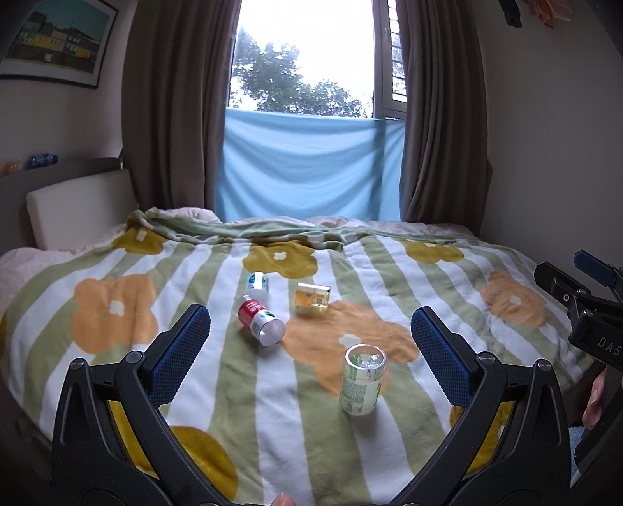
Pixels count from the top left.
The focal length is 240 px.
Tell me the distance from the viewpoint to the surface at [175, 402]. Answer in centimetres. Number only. 27
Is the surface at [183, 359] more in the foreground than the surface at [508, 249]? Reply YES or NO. YES
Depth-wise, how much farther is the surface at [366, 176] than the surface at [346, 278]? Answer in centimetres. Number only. 66
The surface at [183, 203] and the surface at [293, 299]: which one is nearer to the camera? surface at [293, 299]
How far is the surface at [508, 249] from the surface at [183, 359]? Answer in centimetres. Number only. 111
